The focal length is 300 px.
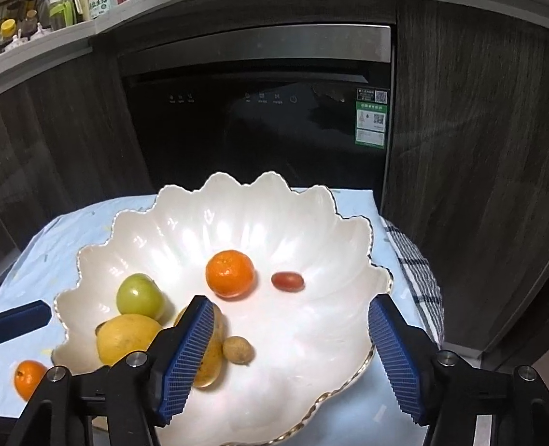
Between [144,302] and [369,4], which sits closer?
[144,302]

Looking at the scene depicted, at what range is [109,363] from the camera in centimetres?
18.3

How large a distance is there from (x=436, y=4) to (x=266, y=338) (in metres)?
0.400

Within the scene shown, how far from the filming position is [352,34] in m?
0.314

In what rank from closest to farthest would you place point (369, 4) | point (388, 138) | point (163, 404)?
point (163, 404), point (369, 4), point (388, 138)

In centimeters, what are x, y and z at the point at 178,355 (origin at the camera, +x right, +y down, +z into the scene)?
(-3.0, 4.0, 8.1)

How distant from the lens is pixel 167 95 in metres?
0.538

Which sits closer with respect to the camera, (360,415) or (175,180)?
(360,415)

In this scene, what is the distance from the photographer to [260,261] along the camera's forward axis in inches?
11.99

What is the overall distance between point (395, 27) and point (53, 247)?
1.859 ft

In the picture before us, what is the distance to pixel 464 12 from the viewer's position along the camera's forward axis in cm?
22.6

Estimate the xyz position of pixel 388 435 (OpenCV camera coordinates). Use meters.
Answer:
(0.078, 0.150, 0.159)

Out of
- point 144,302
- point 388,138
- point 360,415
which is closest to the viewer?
point 360,415

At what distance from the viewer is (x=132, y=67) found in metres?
0.536

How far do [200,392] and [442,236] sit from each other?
0.414m

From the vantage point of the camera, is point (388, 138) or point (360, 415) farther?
point (388, 138)

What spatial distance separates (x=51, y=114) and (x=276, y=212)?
0.565 meters

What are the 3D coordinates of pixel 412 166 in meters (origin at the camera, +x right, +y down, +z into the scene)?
(0.196, -0.081, 0.389)

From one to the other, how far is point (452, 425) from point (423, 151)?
0.386 metres

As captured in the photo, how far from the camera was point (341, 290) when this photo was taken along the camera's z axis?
0.239m

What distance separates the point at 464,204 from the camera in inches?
14.80

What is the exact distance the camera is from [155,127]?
616 millimetres

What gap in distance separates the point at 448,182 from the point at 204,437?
415 mm
